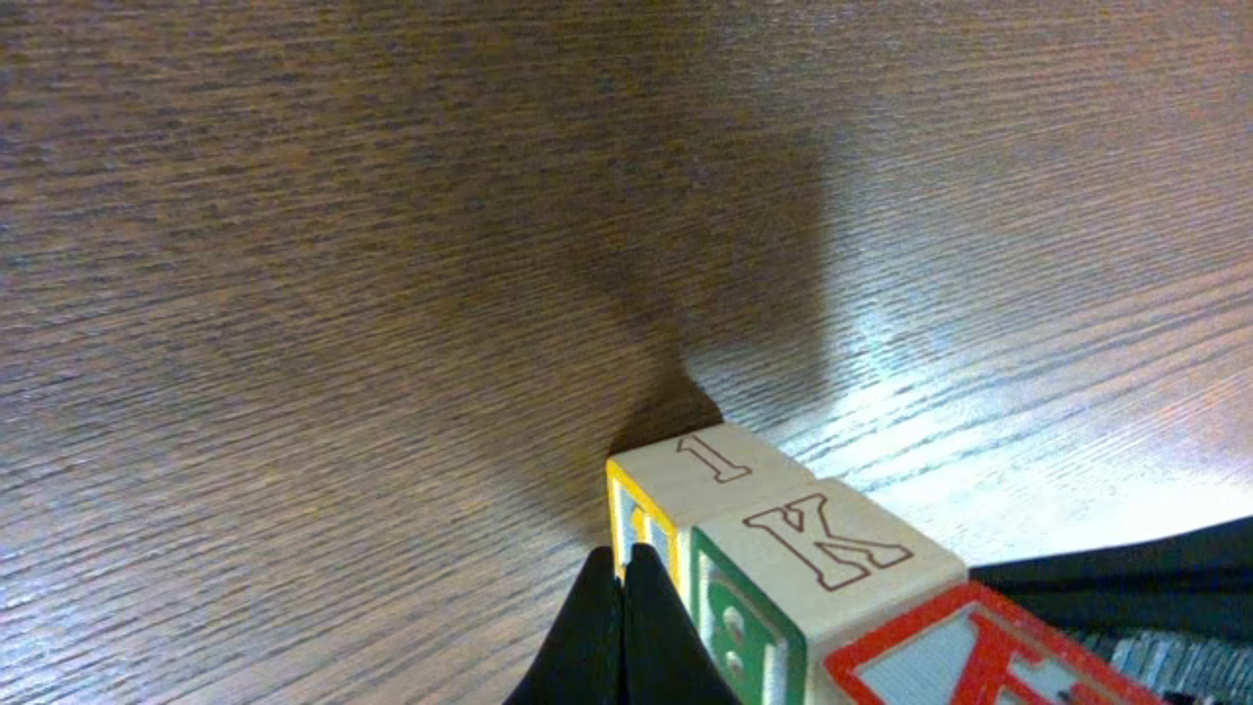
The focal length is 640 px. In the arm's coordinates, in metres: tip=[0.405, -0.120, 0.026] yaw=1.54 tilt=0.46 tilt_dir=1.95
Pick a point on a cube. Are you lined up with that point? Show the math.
Cube: at (815, 566)
Where the gripper would land: (547, 474)
Gap right in the image ≈ 0.027 m
Gap up in the image ≈ 0.001 m
Image right, in the arm's axes = (cos(yaw), sin(yaw)) = (cos(1.54), sin(1.54)) = (0.031, 1.000)
Image up, in the arm's axes = (-sin(yaw), cos(yaw)) = (-1.000, 0.031)
Move = gap right · image right + gap up · image up = 0.027 · (0.031, 1.000) + 0.001 · (-1.000, 0.031) = (0.000, 0.027) m
New position = tip + move = (0.405, -0.120) + (0.000, 0.027) = (0.405, -0.093) m
Distance to move = √(0.000² + 0.027²) = 0.027 m
Lined up (within 0.02 m)? 0.027 ≥ 0.02, so no
